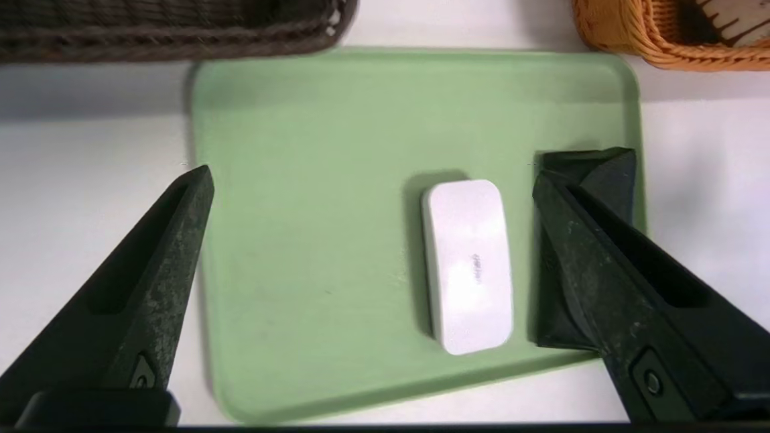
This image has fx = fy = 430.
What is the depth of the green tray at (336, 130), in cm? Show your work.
Actual size ≈ 27.3 cm
Edge pixels: (413, 52), (432, 393)
Apparent size = √((432 − 413)² + (393 − 52)²) = 342 px
Depth = focal length × actual size ÷ apparent size = 430 × 27.3 ÷ 342 = 34.3 cm
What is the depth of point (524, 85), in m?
0.372
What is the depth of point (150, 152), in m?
0.300
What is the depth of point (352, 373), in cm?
32.9
